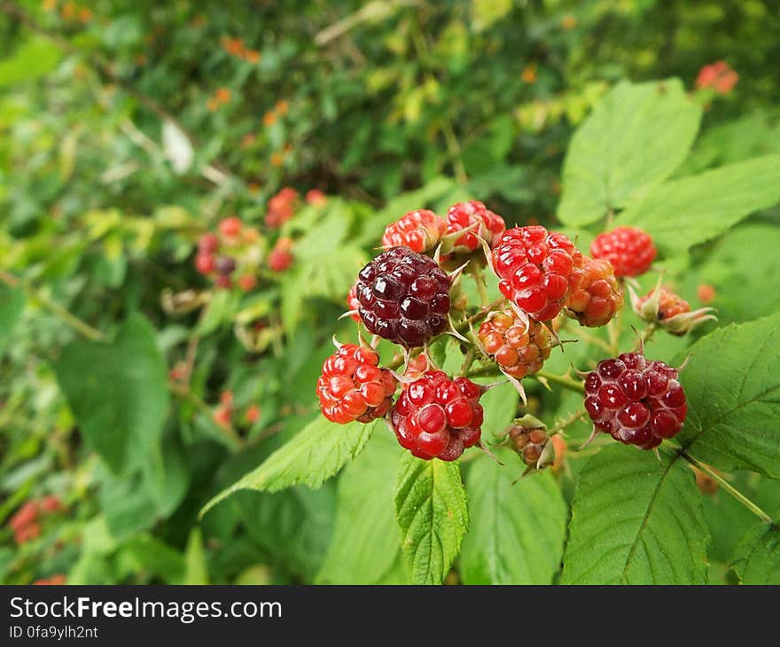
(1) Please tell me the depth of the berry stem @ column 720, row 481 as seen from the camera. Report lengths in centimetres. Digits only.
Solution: 8.0
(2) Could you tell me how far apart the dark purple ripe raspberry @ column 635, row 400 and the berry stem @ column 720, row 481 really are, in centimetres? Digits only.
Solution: 1.8
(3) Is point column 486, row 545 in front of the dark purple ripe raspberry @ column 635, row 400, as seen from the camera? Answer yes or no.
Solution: No.
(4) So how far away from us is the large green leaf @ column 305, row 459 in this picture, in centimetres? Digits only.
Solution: 8.5
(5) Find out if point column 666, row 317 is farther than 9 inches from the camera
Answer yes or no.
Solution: No.
